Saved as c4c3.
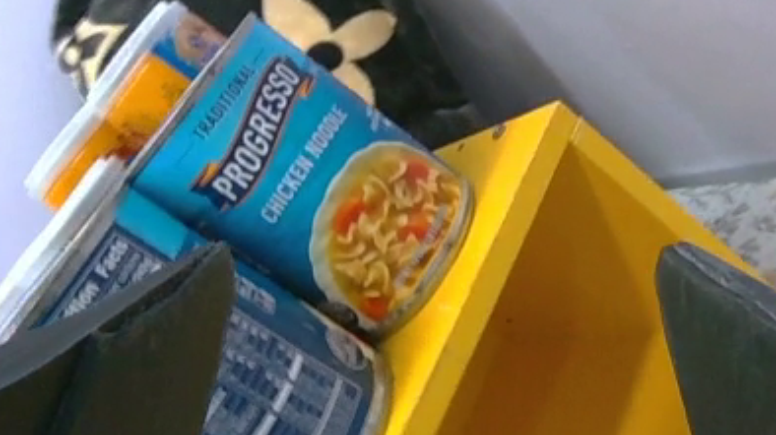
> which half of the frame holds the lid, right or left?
left
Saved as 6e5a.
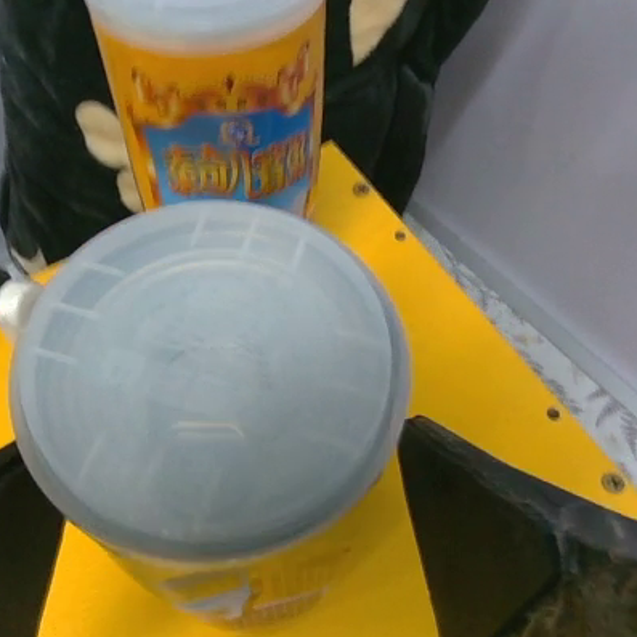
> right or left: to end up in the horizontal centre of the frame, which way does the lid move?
right
